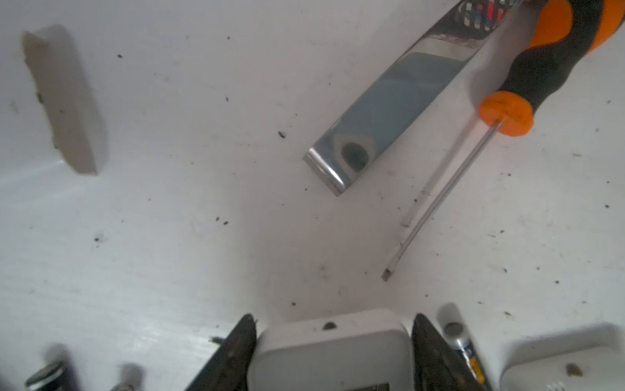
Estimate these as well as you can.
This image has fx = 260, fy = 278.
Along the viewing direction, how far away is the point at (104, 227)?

0.112 meters.

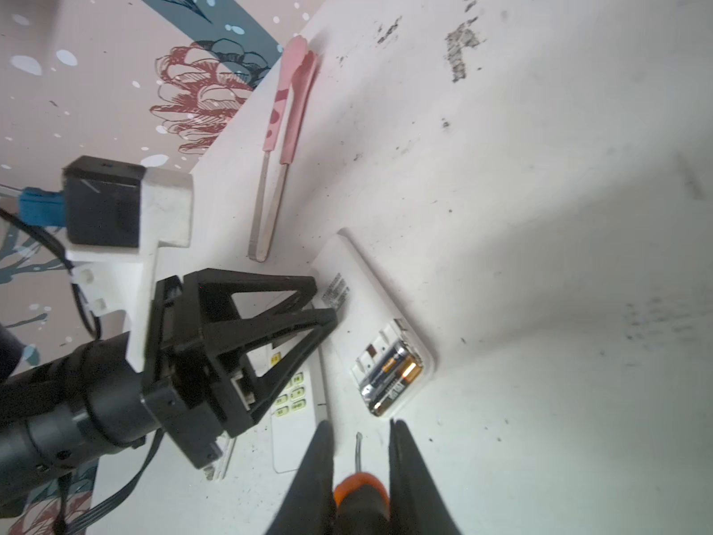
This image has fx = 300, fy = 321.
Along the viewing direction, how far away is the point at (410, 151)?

0.226 meters.

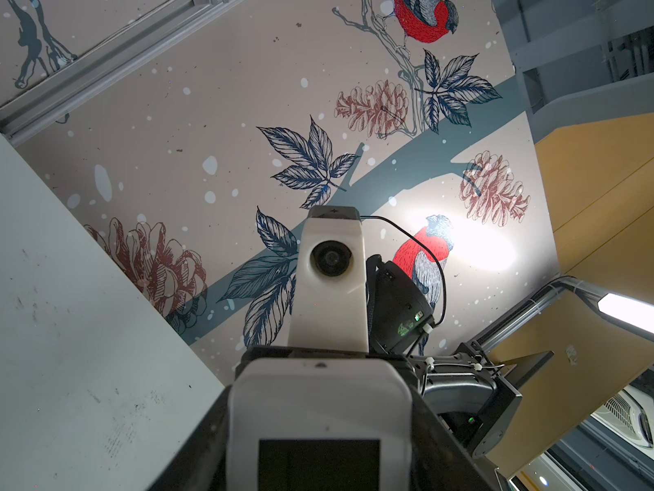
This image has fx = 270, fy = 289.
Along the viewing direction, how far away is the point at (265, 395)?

0.079 meters.

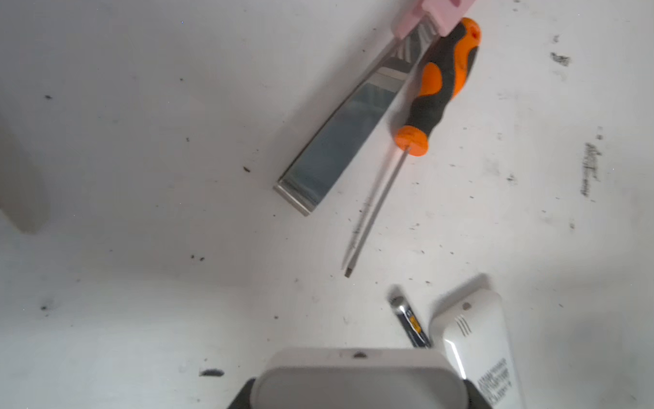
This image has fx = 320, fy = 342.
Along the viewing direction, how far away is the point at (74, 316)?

0.127 meters.

